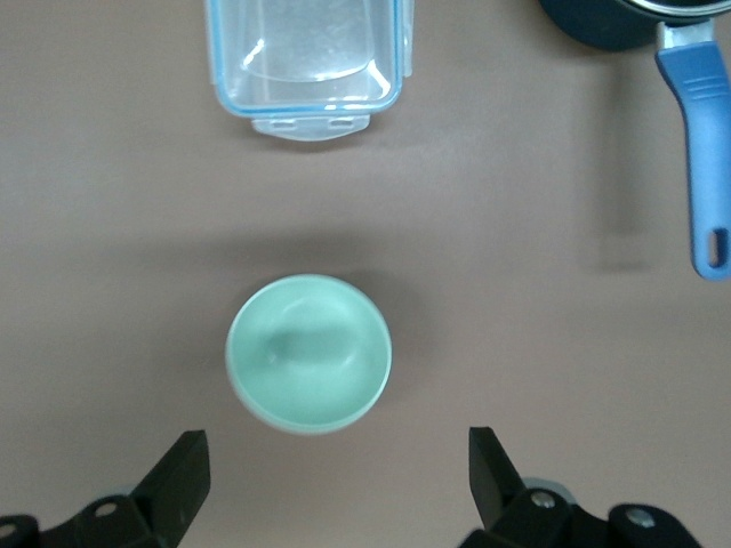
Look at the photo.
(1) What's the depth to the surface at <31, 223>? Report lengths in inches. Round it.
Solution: That's 15in.
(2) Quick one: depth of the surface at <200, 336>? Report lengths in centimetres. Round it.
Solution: 40cm, roughly.
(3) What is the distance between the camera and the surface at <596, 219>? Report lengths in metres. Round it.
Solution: I'd estimate 0.38m.
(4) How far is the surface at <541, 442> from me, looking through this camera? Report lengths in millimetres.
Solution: 419mm.
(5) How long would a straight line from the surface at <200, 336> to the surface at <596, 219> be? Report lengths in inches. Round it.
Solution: It's about 14in.
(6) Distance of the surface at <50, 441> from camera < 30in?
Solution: yes
